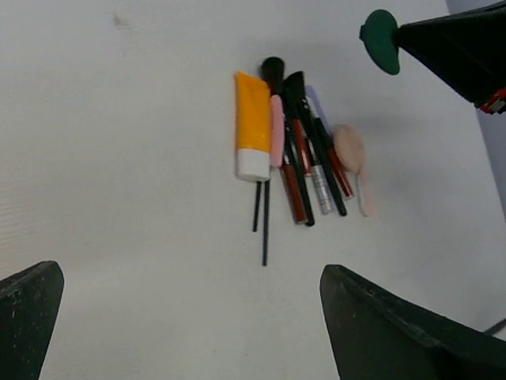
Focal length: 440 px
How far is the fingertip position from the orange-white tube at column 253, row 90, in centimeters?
35.3 centimeters.
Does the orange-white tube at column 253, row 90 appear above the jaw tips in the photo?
Yes.
